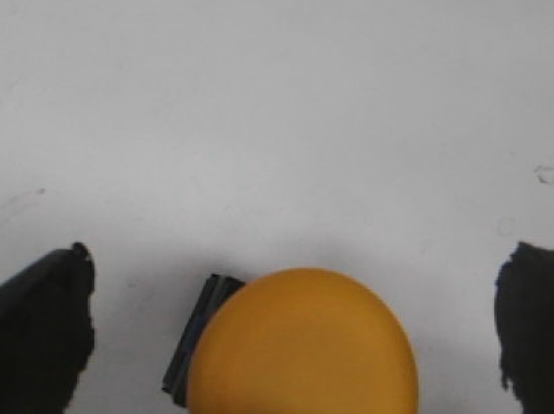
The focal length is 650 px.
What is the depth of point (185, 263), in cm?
18.0
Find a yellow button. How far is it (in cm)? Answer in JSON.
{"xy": [304, 378], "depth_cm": 10.7}
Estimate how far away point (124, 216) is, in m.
0.180
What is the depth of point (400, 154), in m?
0.202
